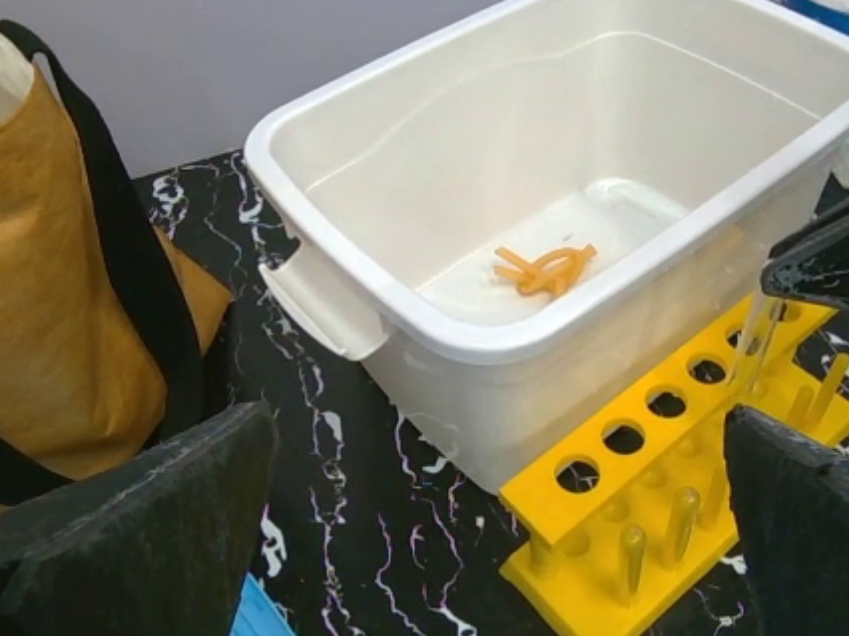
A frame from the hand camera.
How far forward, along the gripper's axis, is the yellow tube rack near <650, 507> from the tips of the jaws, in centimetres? Around 12.6 centimetres forward.
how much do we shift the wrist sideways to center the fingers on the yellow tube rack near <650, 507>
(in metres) Just about 0.085 metres to the right.
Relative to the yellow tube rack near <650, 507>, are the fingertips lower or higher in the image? In the image, the fingertips appear higher than the yellow tube rack near <650, 507>.
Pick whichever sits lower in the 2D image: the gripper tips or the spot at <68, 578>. In the 2D image, the spot at <68, 578> appears lower than the gripper tips.
